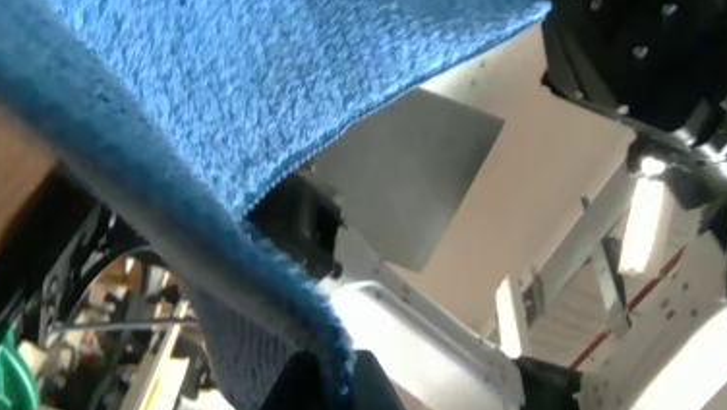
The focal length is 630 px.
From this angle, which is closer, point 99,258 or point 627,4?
point 627,4

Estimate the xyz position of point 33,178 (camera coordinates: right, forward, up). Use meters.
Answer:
(-0.179, 0.328, 0.014)

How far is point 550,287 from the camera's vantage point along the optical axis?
412.6cm

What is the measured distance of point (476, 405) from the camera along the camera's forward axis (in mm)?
481

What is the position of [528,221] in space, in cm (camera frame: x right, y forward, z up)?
(106.5, 419.1, -9.8)

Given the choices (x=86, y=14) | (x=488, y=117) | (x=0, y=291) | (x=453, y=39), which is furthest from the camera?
(x=488, y=117)

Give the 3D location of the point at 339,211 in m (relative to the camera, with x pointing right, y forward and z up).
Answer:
(-0.018, 0.451, -0.004)

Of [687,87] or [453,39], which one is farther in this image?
[687,87]

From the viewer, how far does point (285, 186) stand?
432mm

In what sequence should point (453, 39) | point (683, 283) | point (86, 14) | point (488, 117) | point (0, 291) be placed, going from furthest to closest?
point (488, 117) → point (683, 283) → point (0, 291) → point (453, 39) → point (86, 14)

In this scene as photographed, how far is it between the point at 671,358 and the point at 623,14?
25.8 centimetres

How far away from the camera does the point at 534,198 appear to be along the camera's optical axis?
161.79 inches

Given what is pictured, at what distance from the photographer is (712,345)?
0.418m

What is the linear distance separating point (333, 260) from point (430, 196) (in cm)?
376.3

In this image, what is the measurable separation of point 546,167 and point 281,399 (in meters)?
4.094

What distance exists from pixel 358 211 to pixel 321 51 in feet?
13.361

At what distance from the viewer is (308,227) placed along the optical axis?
16.44 inches

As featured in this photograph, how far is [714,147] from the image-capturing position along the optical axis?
29.0 centimetres

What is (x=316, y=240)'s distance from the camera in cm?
42.4

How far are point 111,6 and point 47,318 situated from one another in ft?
0.769

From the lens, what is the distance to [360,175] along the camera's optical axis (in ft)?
13.662

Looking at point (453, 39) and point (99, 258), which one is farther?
point (99, 258)

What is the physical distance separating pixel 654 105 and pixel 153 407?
58.77 inches
